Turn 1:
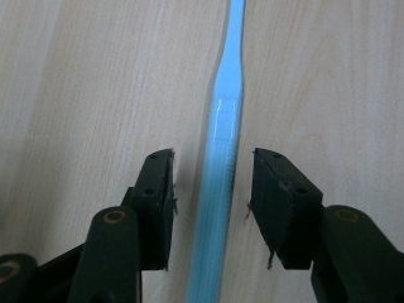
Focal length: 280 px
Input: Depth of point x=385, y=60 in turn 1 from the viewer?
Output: Around 12.3 cm
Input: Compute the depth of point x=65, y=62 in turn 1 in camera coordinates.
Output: Around 12.6 cm
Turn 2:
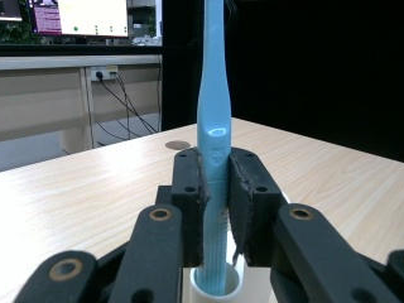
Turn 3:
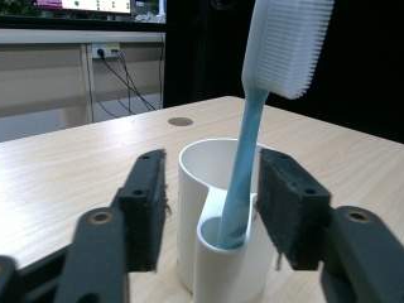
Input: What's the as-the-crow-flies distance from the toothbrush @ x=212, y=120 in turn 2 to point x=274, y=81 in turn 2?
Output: Around 104.4 cm
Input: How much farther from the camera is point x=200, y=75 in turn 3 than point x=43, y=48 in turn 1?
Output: 135.8 cm
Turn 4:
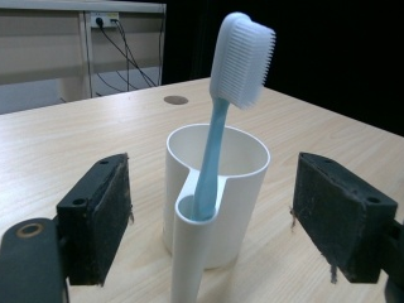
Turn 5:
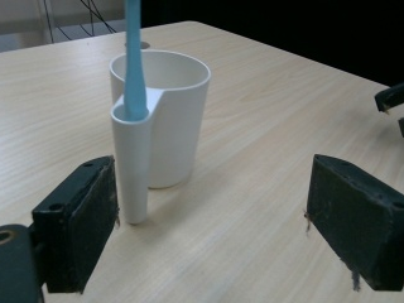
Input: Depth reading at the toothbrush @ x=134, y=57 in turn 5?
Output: Around 12.4 cm
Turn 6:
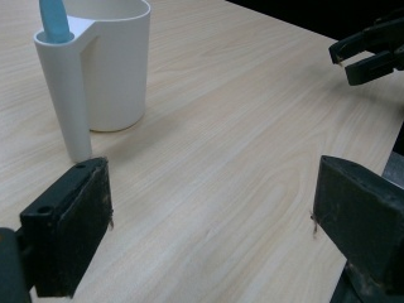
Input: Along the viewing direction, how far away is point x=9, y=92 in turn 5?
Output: Around 33.0 cm
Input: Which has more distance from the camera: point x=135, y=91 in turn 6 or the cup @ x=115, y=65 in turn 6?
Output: Point x=135, y=91 in turn 6
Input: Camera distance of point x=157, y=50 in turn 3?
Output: Around 178.3 cm
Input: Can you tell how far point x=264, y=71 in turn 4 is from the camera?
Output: Around 9.0 cm
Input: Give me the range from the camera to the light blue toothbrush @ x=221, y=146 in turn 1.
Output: Around 11.5 cm
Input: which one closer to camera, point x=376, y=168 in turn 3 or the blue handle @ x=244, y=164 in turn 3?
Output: The blue handle @ x=244, y=164 in turn 3
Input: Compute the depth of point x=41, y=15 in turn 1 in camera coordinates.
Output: Around 12.8 cm
